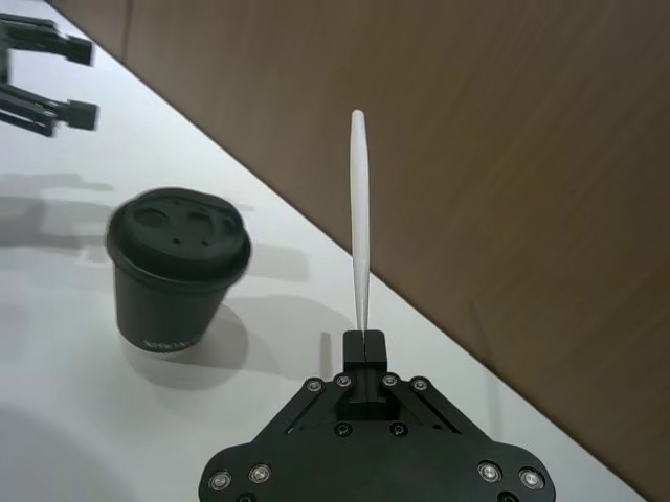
- How far from the camera would you say the cup is (centimetres)?
- Approx. 23.9 centimeters
- For my lab report, what is the width of the cup (centimetres)?
- Approx. 7.9 centimeters
- What's the overall length of the cup (centimetres)?
- Approx. 11.1 centimeters
